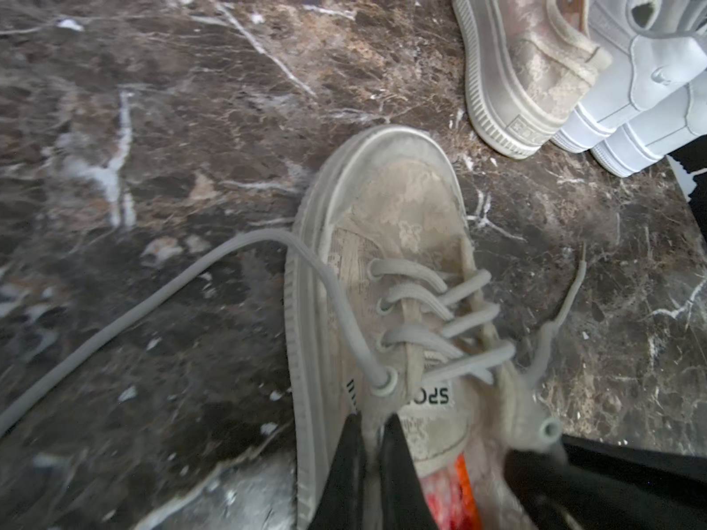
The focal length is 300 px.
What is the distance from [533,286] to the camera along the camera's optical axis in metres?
0.236

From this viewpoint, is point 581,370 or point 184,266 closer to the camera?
point 184,266

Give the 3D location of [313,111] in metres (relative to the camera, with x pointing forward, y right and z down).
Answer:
(0.198, -0.027, -0.096)

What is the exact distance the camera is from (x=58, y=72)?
0.147 m

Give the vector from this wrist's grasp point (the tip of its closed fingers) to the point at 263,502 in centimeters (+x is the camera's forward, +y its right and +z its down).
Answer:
(3.9, -4.3, 5.0)

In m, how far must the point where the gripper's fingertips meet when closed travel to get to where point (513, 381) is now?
0.057

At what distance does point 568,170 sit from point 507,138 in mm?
112

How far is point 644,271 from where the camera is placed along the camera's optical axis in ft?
1.000

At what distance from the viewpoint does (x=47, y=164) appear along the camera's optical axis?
0.450ft

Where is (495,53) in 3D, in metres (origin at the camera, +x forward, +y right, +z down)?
(0.236, 0.117, -0.163)

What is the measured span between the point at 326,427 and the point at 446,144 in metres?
0.212

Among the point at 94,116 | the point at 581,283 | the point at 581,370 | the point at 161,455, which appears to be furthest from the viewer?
the point at 581,283

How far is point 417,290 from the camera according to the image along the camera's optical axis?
0.114 metres

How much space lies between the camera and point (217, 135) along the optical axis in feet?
0.555

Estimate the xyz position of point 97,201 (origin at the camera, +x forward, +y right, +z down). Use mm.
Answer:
(141, -117, -27)

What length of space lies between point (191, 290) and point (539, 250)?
26.0cm

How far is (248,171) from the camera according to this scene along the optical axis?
171 mm

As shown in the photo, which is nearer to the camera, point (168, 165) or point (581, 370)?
point (168, 165)

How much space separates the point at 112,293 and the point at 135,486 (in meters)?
0.074

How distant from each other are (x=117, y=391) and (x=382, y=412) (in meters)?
0.112

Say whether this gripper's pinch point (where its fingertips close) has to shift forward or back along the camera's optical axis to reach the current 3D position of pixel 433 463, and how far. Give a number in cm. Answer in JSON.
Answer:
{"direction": "forward", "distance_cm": 2.0}

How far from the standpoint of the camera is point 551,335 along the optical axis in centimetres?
22.4

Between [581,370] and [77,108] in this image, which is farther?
[581,370]

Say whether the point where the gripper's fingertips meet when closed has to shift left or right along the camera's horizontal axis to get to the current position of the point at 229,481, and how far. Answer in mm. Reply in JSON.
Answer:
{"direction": "left", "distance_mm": 57}

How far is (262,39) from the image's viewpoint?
197mm

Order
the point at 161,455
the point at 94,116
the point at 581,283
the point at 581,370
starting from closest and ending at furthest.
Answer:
the point at 161,455 → the point at 94,116 → the point at 581,370 → the point at 581,283
